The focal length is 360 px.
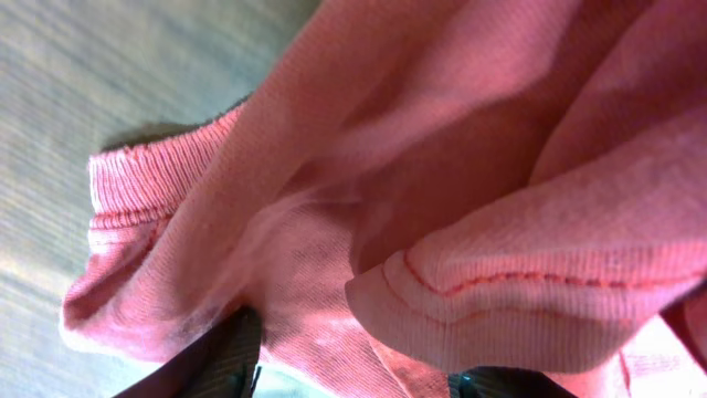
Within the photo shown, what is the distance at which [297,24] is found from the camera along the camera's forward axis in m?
0.066

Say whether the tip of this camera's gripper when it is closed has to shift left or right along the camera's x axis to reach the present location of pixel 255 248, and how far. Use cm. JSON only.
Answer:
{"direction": "left", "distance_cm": 2.3}

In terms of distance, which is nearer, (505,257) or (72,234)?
(505,257)

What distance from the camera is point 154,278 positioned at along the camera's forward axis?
0.080m

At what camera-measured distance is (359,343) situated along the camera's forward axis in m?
0.102

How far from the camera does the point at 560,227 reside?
0.200ft

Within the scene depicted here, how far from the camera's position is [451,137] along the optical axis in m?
0.073

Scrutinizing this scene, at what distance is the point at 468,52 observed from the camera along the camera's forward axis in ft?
0.206

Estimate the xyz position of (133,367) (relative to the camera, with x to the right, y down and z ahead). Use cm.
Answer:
(-8.1, 6.1, 12.9)

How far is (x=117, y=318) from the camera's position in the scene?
0.089 m

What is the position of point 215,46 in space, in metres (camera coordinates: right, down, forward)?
(-0.027, -0.030, 0.070)

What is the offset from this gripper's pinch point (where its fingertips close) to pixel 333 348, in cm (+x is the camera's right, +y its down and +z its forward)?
(-0.5, 0.9, 0.8)

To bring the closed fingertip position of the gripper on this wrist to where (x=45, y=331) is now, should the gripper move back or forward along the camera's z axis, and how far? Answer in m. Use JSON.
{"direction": "forward", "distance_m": 0.030}

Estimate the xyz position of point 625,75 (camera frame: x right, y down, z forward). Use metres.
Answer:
(0.045, -0.021, 0.059)

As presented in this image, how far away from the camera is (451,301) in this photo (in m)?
0.072

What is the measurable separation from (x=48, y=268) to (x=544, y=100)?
14.2 cm

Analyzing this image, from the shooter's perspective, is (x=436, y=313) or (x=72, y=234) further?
(x=72, y=234)

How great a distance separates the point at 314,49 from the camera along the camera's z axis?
0.202 ft

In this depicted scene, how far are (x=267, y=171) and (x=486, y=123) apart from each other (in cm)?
4.5

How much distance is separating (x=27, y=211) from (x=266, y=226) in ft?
0.239

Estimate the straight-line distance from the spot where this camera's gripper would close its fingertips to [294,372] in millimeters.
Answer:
28

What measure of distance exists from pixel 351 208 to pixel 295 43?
37 mm

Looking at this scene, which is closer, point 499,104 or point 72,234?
point 499,104

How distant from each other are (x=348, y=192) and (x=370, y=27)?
1.36 inches

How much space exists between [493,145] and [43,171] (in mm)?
110
